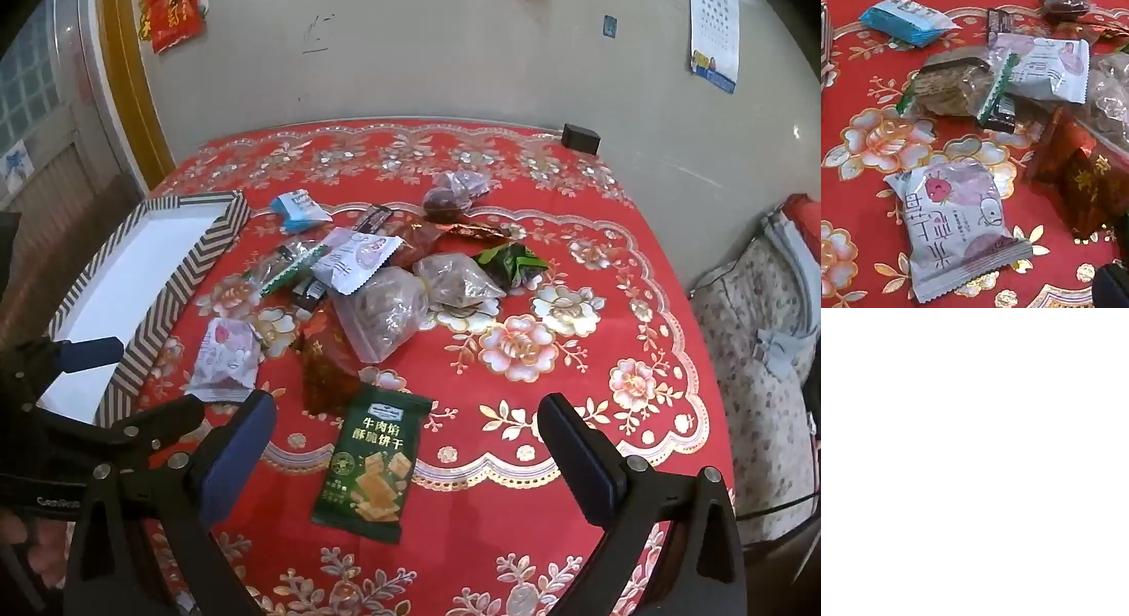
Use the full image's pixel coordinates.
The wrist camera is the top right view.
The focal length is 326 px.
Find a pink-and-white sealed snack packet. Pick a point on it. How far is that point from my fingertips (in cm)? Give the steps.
Where the fingertips would meet: at (955, 257), depth: about 13.1 cm
Pink-and-white sealed snack packet: at (956, 226), depth: about 16.6 cm
Ahead = object depth - fingertip depth = 16.6 - 13.1 = 3.5 cm
Right of the fingertips: about 0.1 cm
Down from the fingertips: about -0.7 cm
Straight-line distance = sqrt(ahead^2 + right^2 + down^2) = sqrt(3.5^2 + 0.1^2 + (-0.7)^2) = 3.6 cm
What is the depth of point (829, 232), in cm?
17.8
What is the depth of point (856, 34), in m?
0.27
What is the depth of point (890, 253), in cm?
17.5
